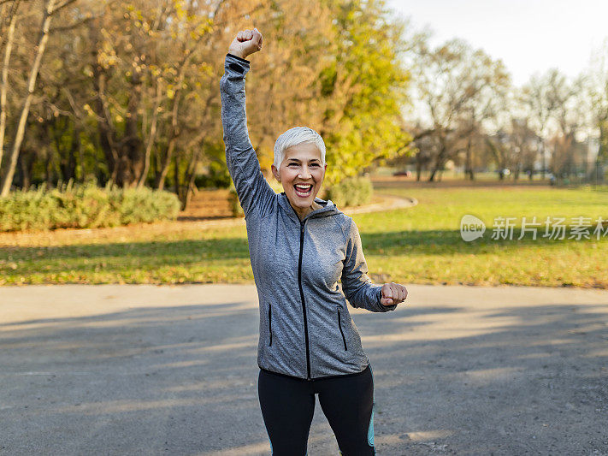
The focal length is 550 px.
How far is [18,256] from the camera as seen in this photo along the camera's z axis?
37.5 feet

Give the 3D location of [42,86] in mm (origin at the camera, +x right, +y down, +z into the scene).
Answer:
(-10377, -5596, 21761)

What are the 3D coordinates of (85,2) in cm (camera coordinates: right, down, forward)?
(-770, -791, 1929)

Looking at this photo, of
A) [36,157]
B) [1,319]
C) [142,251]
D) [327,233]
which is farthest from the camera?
[36,157]

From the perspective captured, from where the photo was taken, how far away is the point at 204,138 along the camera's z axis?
885 inches

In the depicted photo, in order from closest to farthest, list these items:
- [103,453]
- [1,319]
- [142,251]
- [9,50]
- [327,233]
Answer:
[327,233], [103,453], [1,319], [142,251], [9,50]

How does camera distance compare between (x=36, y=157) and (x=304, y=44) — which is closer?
(x=304, y=44)

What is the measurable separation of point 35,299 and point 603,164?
16492 mm

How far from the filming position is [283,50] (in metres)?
20.0

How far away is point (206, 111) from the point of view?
1962cm

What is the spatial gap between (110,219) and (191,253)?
5835 millimetres

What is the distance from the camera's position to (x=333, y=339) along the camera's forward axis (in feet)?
7.11

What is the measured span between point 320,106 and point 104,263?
13.4 metres

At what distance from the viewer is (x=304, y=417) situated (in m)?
2.18

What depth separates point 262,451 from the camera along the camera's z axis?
140 inches

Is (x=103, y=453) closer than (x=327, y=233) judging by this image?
No

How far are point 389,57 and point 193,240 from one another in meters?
15.2

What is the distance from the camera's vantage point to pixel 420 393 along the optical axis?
4.47 meters

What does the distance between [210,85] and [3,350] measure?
15379 millimetres

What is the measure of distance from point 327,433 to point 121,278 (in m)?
6.21

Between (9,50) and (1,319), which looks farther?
(9,50)

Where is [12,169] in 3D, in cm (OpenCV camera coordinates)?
(-914, -182, 1721)

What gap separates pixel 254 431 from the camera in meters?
3.82
